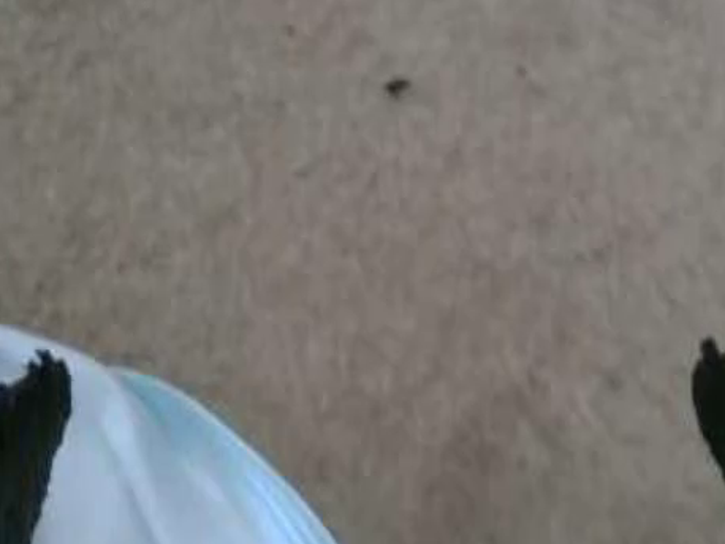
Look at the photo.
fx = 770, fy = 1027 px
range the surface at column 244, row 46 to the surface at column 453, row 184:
6.5 centimeters
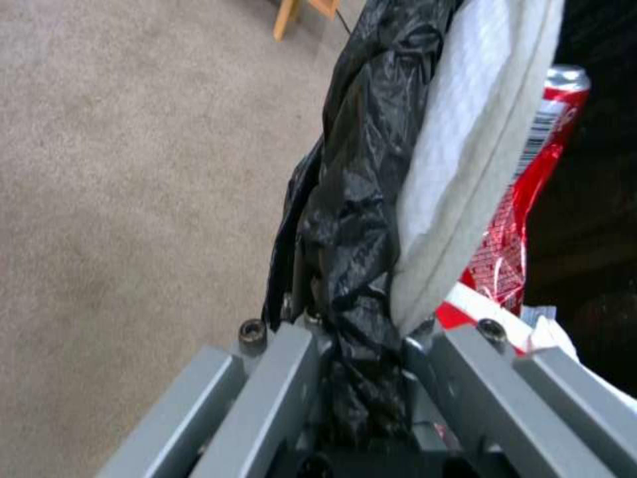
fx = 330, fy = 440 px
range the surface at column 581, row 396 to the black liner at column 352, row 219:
6.1 centimeters
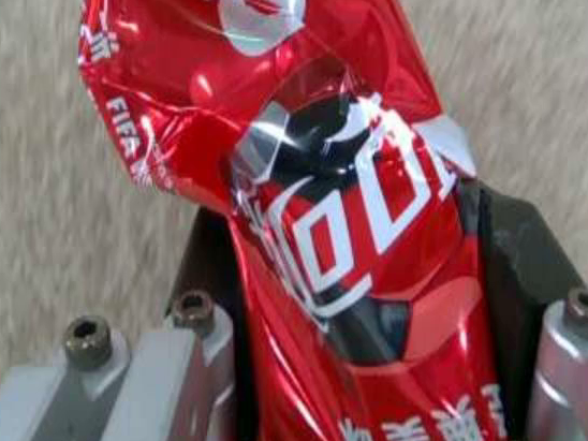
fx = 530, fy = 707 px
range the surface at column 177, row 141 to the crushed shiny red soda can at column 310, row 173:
2.7 centimeters
